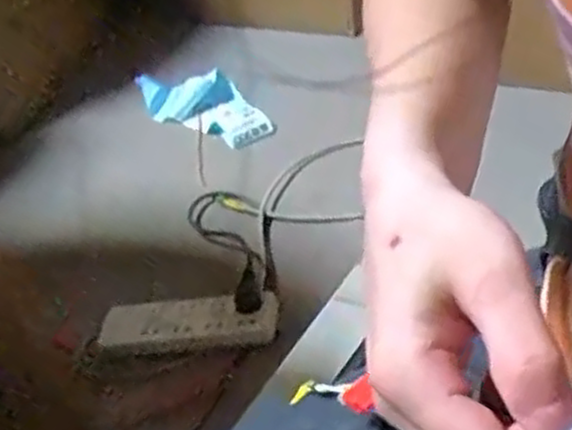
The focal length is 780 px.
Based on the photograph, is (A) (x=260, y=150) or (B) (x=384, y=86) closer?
(B) (x=384, y=86)

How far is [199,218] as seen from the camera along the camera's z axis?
1.217 metres

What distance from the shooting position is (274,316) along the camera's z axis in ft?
3.375

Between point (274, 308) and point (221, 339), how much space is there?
0.087 meters

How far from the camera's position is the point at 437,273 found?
0.213 meters

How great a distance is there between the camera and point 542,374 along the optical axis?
192 millimetres

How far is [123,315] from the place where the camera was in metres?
1.053

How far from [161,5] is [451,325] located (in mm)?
1476

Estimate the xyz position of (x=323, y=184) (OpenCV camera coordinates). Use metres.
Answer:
(0.062, -0.049, 1.282)

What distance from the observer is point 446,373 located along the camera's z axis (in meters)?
0.203

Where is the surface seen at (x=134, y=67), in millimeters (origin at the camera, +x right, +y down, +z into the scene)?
(-286, -279, 1548)

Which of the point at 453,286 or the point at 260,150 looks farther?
the point at 260,150

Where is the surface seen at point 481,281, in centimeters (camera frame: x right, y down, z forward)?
(5.2, 1.8, 20.5)

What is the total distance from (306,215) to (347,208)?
0.077 m

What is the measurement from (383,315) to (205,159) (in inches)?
45.06

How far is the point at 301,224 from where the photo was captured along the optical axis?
119.5cm

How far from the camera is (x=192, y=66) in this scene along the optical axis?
61.72 inches

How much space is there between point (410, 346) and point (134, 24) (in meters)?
1.365

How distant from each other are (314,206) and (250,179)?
0.477 ft

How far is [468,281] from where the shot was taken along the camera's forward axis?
20.7 cm

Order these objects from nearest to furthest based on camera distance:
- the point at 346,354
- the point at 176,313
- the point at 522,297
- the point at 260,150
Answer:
the point at 522,297 → the point at 346,354 → the point at 176,313 → the point at 260,150

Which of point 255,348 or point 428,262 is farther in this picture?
point 255,348

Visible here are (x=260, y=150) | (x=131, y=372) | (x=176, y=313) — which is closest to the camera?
(x=131, y=372)
